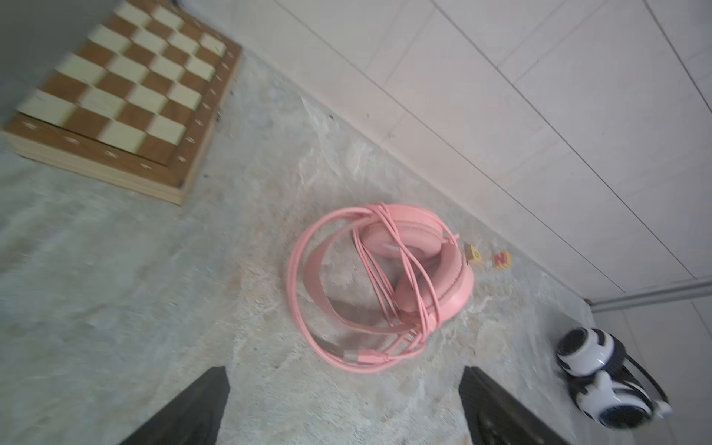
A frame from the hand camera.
Please estimate the fingertips' distance from the pink headphones seen at x=396, y=230. Answer in millimetres.
206

Alignment to the wooden chessboard seen at x=117, y=119, two components please: lateral and vertical. Answer in millimetres.
left: 204 / up: 76

Compute the depth of the wooden chessboard seen at x=117, y=119 in camera coordinates. Answer in millimetres.
228

